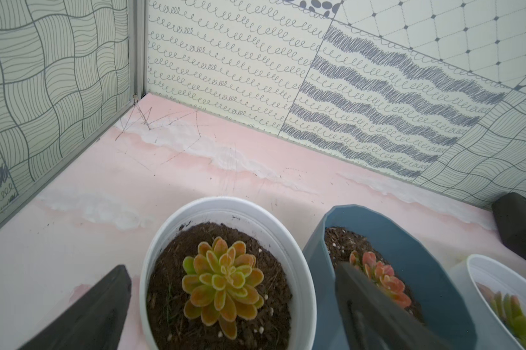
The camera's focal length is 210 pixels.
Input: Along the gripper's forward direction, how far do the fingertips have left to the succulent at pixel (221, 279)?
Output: Approximately 38 mm
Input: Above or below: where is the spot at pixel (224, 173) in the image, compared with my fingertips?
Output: Above
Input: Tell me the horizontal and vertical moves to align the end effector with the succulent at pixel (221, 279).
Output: Left 9 mm / down 57 mm
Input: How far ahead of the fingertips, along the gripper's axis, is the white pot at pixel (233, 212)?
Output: Approximately 108 mm
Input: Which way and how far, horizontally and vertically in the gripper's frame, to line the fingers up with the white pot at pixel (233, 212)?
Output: Right 1 mm / down 60 mm
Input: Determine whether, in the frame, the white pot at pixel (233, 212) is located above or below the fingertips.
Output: Above
